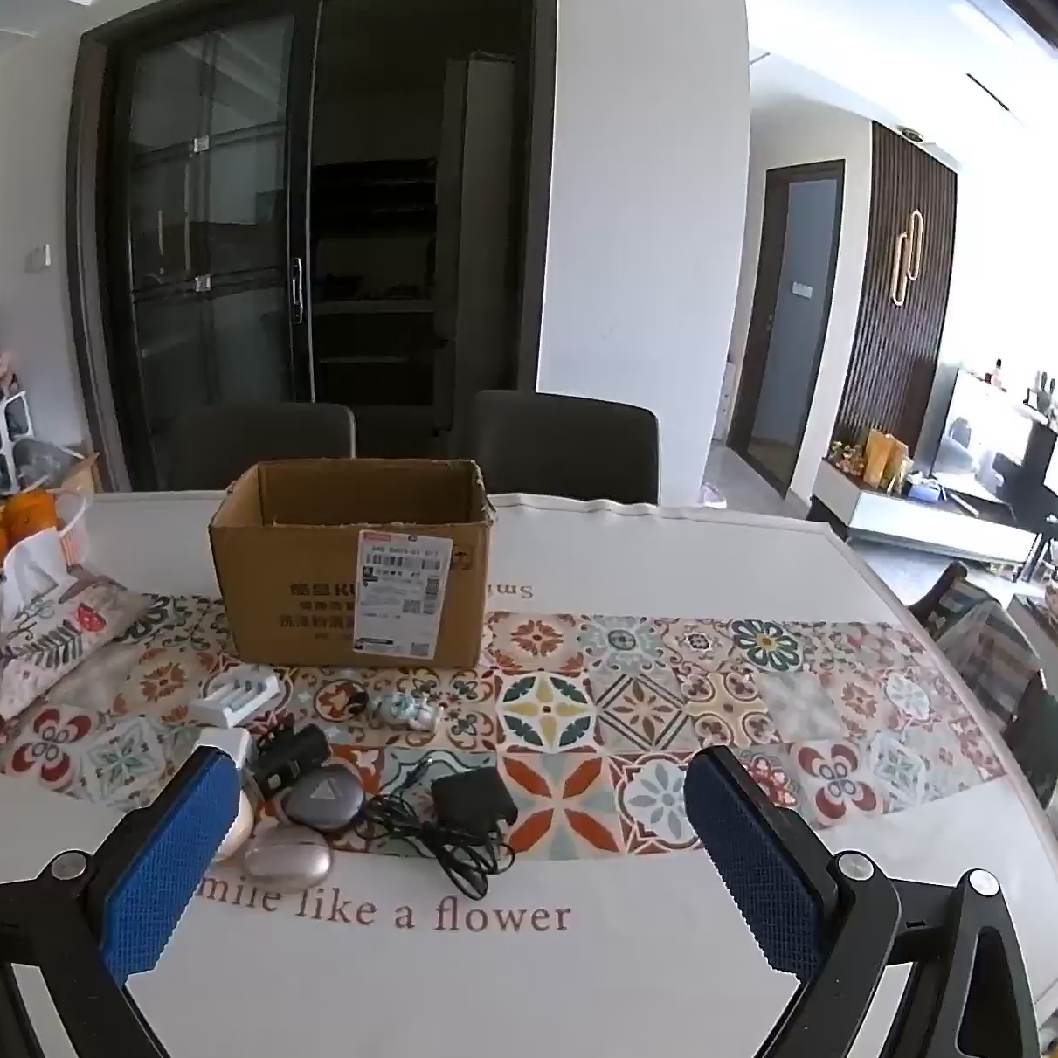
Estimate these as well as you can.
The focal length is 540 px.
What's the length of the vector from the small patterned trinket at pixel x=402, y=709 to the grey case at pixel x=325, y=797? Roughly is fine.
~11 centimeters

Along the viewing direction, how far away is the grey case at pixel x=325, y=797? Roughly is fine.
Close to 36 centimeters.

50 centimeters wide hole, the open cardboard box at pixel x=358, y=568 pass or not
yes

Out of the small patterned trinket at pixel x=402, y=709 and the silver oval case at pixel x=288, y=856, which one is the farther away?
The small patterned trinket is further.

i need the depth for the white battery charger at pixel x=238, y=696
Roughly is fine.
45 centimeters or so.

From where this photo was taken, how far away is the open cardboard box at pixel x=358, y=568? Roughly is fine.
The camera is 44 centimeters from the open cardboard box at pixel x=358, y=568.

